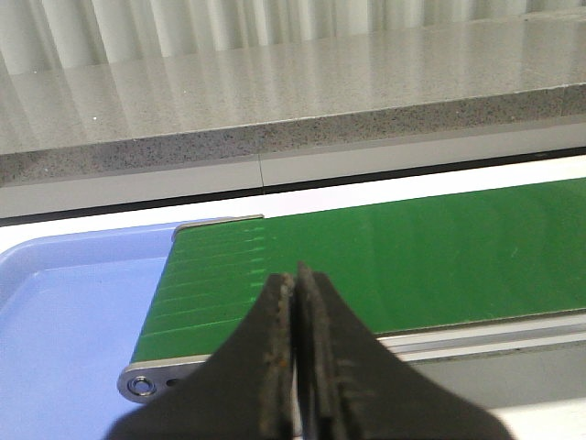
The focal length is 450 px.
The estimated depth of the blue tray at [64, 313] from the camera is 41.0 cm.
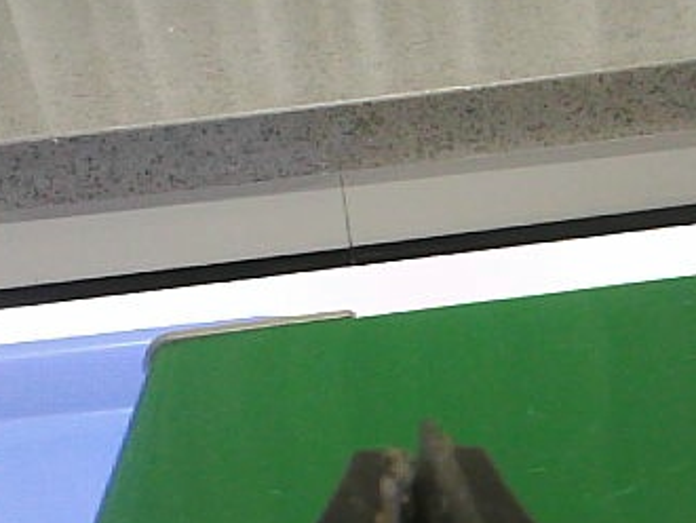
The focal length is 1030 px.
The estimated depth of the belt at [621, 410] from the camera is 31.3 cm.
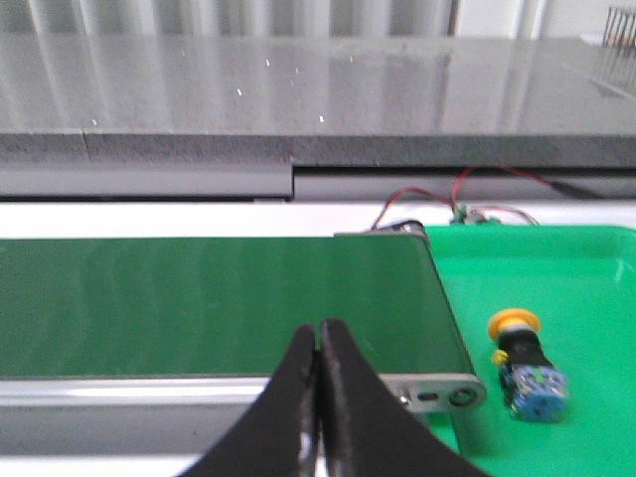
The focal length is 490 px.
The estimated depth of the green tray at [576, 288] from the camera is 45.3 cm.
